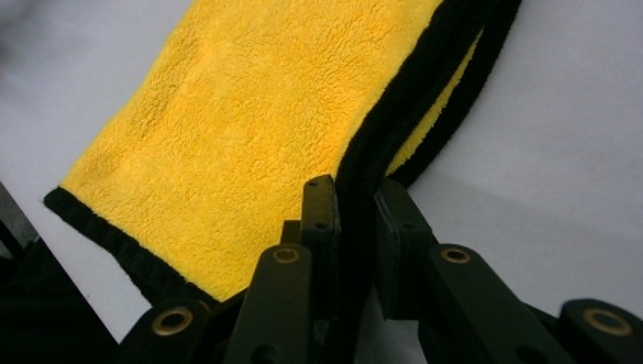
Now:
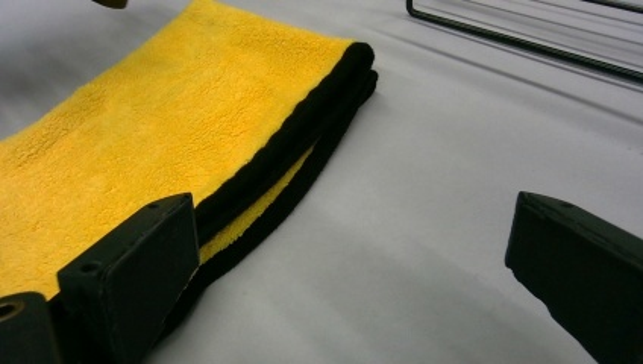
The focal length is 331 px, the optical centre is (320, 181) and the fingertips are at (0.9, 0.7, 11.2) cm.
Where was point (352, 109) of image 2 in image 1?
out of view
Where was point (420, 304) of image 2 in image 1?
out of view
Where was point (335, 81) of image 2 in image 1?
out of view
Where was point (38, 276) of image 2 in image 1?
[217, 246]
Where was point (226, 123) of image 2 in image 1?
[362, 28]
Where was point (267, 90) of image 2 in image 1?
out of view
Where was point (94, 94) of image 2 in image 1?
[186, 39]
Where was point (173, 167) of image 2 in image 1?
[318, 95]
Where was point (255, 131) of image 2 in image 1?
[403, 25]
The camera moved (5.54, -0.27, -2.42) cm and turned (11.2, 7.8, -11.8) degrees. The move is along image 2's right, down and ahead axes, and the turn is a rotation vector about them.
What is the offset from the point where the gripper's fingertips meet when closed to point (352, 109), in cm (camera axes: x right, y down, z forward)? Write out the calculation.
Same point in image 1: out of view, so can't triangulate
Depth by eye ≈ 17.0 cm
Right of the camera = (x - centre x) * depth / focal length = (352 - 320) * 17.0 / 331 = 1.6 cm
Down from the camera = (y - centre y) * depth / focal length = (109 - 181) * 17.0 / 331 = -3.7 cm
Offset = (right, down, depth) - fingertips = (1.6, -3.7, 17.0) - (0.9, 0.7, 11.2) = (0.7, -4.4, 5.8) cm
Would closing now pinch that exact spot? no
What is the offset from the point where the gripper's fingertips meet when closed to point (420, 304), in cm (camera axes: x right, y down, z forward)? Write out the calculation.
Same point in image 1: out of view, so can't triangulate
Depth by eye ≈ 12.1 cm
Right of the camera = (x - centre x) * depth / focal length = (420 - 320) * 12.1 / 331 = 3.7 cm
Down from the camera = (y - centre y) * depth / focal length = (304 - 181) * 12.1 / 331 = 4.5 cm
Offset = (right, down, depth) - fingertips = (3.7, 4.5, 12.1) - (0.9, 0.7, 11.2) = (2.8, 3.8, 0.9) cm
Would closing now pinch that exact spot? no
